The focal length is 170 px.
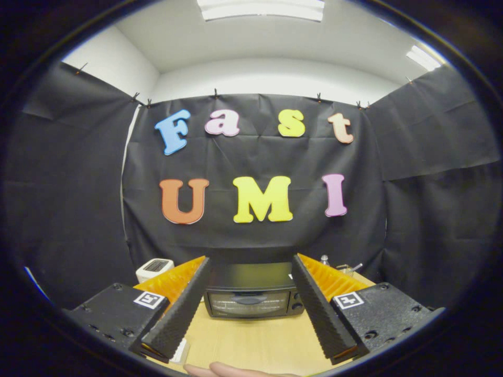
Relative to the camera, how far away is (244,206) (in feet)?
3.15

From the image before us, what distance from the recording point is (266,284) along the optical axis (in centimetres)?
44.0

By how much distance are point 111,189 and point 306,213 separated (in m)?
1.18

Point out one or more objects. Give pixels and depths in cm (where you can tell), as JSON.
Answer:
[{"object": "small white appliance", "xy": [154, 269], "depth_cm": 54.2}, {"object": "black toaster oven", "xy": [253, 296], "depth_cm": 38.9}, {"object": "wooden table", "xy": [255, 341]}]

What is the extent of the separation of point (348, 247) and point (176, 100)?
1.74 metres

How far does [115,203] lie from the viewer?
2.584 ft

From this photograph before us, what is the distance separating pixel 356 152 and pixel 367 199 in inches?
15.63

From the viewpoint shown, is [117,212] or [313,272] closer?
[313,272]

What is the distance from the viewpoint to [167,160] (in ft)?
3.24

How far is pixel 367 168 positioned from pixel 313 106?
0.71m

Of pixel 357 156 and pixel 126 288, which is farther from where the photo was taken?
pixel 357 156

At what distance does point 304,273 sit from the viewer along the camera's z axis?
4.31 inches

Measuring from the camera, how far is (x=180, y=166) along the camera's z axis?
3.237 ft

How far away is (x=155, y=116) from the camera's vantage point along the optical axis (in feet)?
3.44

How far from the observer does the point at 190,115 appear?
107.8 cm

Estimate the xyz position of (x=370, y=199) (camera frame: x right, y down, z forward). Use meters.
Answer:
(0.829, 0.077, 0.993)

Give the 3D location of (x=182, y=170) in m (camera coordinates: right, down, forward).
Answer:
(-0.418, -0.125, 0.981)

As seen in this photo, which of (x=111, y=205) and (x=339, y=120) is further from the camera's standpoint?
(x=339, y=120)
